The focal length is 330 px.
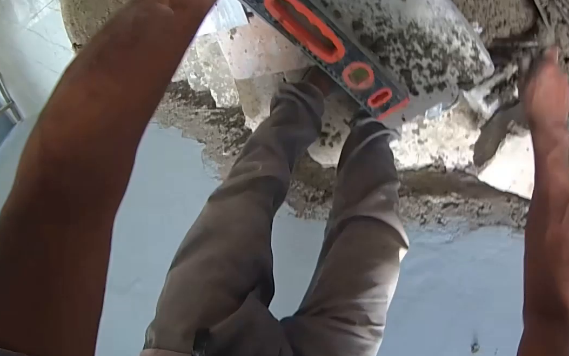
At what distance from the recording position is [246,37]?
0.663m

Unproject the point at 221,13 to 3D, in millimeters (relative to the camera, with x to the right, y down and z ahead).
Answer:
(-133, -322, 595)

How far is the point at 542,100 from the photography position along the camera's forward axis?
0.304 m

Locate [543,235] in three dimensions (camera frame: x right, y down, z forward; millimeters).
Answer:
(278, 67, 277)

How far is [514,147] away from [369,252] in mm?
352

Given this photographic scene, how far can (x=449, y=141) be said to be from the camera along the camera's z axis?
840 mm

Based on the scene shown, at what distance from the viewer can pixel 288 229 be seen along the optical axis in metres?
0.933

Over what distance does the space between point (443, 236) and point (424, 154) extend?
260 mm

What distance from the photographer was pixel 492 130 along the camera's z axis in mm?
591

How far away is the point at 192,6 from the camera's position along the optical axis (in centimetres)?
20.3

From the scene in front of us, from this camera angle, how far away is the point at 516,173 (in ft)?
1.862

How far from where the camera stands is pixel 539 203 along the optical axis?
0.298m

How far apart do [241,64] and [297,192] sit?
455 millimetres

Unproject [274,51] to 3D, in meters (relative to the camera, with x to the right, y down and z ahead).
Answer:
(-0.026, -0.271, 0.682)

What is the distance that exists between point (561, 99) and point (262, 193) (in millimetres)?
479

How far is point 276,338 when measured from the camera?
0.431 metres
